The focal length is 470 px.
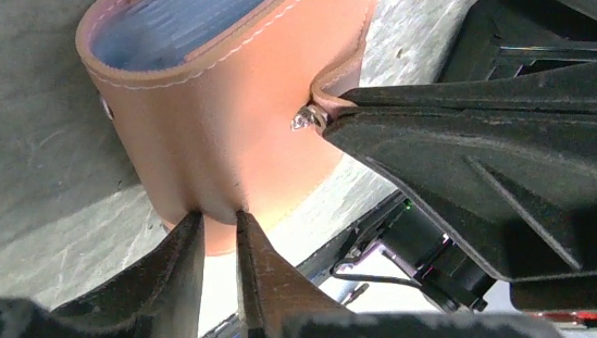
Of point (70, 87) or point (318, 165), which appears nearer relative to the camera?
point (70, 87)

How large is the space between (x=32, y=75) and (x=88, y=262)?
0.08 metres

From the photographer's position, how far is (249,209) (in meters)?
0.15

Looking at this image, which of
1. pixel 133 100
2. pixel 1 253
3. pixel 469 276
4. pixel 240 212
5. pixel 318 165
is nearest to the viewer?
pixel 133 100

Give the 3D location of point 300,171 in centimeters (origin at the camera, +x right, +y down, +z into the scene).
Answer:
(0.0, 0.1, 16.3)

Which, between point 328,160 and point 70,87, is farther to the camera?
point 328,160

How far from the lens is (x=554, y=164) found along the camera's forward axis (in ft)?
0.38

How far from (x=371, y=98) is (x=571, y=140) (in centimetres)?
4.6

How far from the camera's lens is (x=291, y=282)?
89mm

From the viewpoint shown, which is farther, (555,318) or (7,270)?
(555,318)

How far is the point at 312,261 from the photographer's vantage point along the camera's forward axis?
0.45 metres

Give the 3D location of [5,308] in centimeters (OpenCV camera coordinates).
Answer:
(-2.1, 1.0, 3.2)

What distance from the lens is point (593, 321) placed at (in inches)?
5.88

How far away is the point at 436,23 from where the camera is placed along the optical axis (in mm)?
265

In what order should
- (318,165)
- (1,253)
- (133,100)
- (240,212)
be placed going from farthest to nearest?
(318,165), (240,212), (1,253), (133,100)

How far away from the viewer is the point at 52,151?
0.351 ft

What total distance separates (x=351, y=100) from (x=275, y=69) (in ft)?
0.10

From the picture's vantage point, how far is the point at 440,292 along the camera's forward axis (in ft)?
1.73

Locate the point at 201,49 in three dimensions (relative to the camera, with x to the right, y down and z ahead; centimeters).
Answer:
(-1.9, -2.3, 9.0)

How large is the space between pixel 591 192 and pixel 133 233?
0.453ft

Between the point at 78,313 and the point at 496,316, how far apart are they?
5.8cm

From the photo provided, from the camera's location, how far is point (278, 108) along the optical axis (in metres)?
0.12

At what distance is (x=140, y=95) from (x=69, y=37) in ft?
0.07
